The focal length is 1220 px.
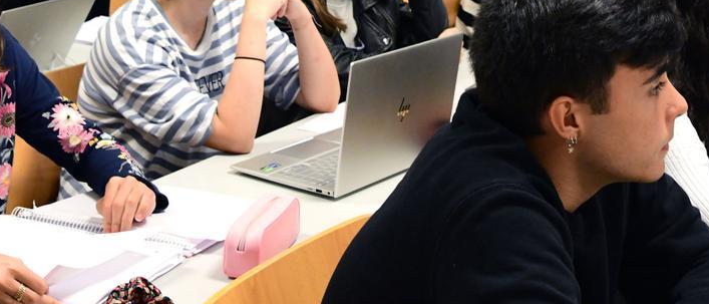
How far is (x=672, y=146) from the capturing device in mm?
1746

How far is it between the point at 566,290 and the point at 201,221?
87cm

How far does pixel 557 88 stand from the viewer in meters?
1.27

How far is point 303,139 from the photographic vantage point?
97.5 inches

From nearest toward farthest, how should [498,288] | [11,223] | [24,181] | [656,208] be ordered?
[498,288] < [656,208] < [11,223] < [24,181]

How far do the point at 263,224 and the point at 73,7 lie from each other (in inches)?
49.1

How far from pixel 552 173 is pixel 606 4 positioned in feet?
0.66

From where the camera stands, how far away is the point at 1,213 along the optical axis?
209 cm

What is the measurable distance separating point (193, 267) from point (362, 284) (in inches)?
22.7

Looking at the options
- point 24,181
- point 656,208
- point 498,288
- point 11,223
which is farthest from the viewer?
point 24,181

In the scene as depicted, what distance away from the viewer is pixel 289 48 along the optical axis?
2741mm

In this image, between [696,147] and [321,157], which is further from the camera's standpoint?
[321,157]

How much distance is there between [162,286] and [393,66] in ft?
1.90

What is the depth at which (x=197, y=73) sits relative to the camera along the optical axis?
8.41 ft

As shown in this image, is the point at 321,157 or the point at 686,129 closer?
the point at 686,129

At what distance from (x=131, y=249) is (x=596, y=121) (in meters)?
0.81

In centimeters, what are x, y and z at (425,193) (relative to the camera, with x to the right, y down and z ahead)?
(7, 4, 126)

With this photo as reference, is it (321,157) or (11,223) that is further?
(321,157)

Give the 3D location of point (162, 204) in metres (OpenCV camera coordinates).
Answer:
(-0.31, 0.08, 1.99)

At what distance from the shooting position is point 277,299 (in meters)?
1.51

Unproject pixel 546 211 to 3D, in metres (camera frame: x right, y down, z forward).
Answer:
(0.20, 0.06, 1.24)

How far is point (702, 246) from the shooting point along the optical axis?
5.16ft

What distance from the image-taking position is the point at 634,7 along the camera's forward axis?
4.17 feet
